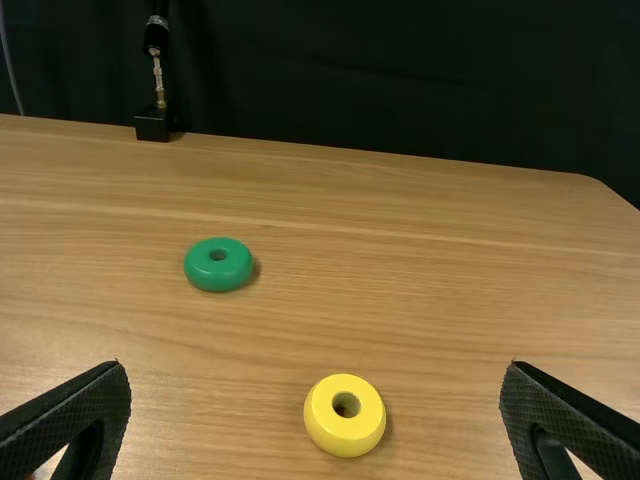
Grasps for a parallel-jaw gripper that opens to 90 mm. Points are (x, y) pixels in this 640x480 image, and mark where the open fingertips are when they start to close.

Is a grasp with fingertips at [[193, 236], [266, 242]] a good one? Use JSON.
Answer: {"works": false, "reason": "misses"}

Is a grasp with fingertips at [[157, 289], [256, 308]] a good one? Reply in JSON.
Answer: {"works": false, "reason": "misses"}

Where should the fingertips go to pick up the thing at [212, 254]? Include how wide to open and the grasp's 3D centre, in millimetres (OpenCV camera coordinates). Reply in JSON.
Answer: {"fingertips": [[172, 273], [265, 267]], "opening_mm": 79, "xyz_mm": [-81, 25, 336]}

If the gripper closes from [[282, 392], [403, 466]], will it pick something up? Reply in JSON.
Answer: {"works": true}

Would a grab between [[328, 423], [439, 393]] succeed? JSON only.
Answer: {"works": false, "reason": "finger_hits_object"}

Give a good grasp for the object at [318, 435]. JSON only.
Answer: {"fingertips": [[287, 403], [399, 441]]}

